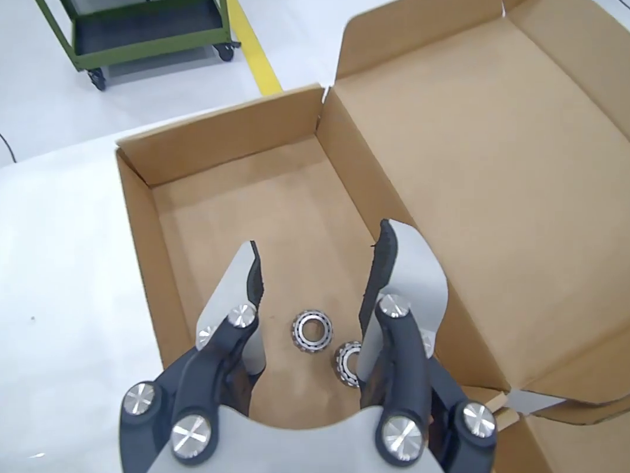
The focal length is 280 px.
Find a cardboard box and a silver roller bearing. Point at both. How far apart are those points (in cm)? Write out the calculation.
Cardboard box: pixel (495, 132), depth ≈ 23.7 cm
Silver roller bearing: pixel (312, 327), depth ≈ 25.4 cm
Offset in the image plane ≈ 23.5 cm
Depth offset = 25.4 - 23.7 = 1.7 cm
Total distance = sqrt(offset in the image plane^2 + depth offset^2) = sqrt(23.5^2 + 1.7^2) = 23.6 cm
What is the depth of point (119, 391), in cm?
23.3
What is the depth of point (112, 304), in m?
0.26
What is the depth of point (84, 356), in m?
0.24
